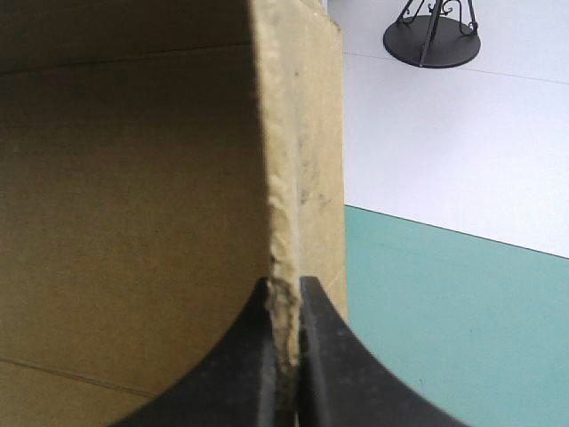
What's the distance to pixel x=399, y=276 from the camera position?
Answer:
56.2 cm
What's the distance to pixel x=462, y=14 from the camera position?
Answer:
257.8 cm
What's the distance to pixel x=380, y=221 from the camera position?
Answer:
61.9 cm
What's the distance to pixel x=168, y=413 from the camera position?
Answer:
6.1 cm
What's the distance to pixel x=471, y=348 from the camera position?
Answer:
50.2 cm
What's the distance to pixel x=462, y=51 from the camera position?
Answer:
234.1 cm
